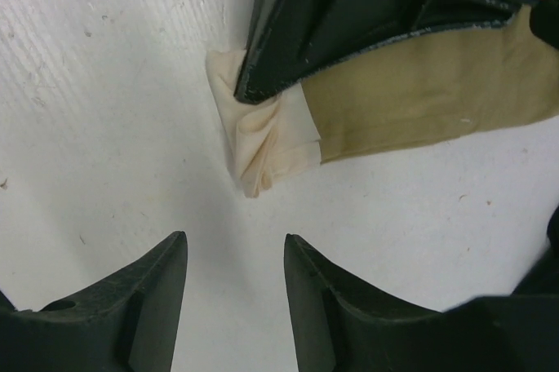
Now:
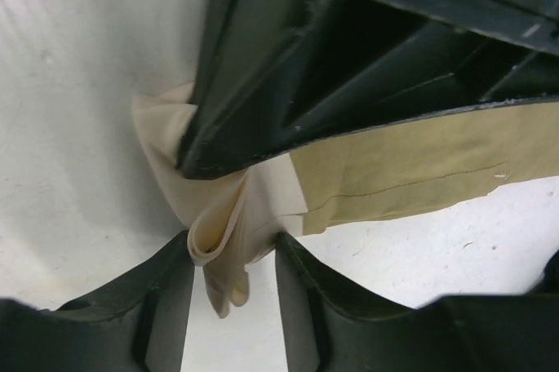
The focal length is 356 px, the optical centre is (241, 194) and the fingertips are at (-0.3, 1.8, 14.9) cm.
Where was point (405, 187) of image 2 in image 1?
[392, 124]
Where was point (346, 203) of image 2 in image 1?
[350, 137]
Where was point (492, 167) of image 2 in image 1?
[457, 113]
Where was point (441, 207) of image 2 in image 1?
[424, 143]
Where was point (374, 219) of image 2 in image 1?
[373, 151]
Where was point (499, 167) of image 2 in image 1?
[463, 113]
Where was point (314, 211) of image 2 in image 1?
[326, 140]
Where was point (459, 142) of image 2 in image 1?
[426, 90]
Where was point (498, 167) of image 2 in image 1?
[462, 113]
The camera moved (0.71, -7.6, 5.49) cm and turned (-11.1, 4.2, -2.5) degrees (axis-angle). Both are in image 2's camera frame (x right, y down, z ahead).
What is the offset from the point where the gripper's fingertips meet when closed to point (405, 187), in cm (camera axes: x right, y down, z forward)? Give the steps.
Match in image 1: (392, 124)
Lens distortion: small
With the camera's turn undone = (392, 124) rotated by (11.1, -4.2, 2.5) degrees = (374, 58)
Parallax in y = 58 - 187 = -129 px
Pixels from centre = 58 - 194 = -136 px
Depth = (focal length × move down - pixels from centre × move ahead) / parallax = (356 × (-7.6) - (-136) × 5.49) / (-129) = (-2705.6 - (-746.64)) / (-129) = -1958.96 / (-129) = 15.2 cm
Right of the camera = (x - centre x) × depth / focal length = (405 - 241) × 15.2 / 356 = 7.0 cm
Down from the camera = (y - centre y) × depth / focal length = (187 - 194) × 15.2 / 356 = -0.3 cm
From the fingertips = (right, down, depth) - fingertips = (7.0, -0.3, 15.2) - (-0.3, 1.8, 14.9) = (7.3, -2.1, 0.3) cm
Would the fingertips close on that exact spot? no
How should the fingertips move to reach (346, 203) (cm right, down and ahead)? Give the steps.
Match in image 1: (350, 137)
Lens distortion: small
With the camera's turn undone = (350, 137) rotated by (11.1, -4.2, 2.5) degrees = (331, 70)
Parallax in y = 70 - 203 = -133 px
Pixels from centre = 70 - 194 = -124 px
Depth = (focal length × move down - pixels from centre × move ahead) / parallax = (356 × (-7.6) - (-124) × 5.49) / (-133) = (-2705.6 - (-680.76)) / (-133) = -2024.84 / (-133) = 15.2 cm
Right of the camera = (x - centre x) × depth / focal length = (346 - 241) × 15.2 / 356 = 4.5 cm
Down from the camera = (y - centre y) × depth / focal length = (203 - 194) × 15.2 / 356 = 0.4 cm
From the fingertips = (right, down, depth) - fingertips = (4.5, 0.4, 15.2) - (-0.3, 1.8, 14.9) = (4.8, -1.4, 0.3) cm
Would the fingertips close on that exact spot? maybe
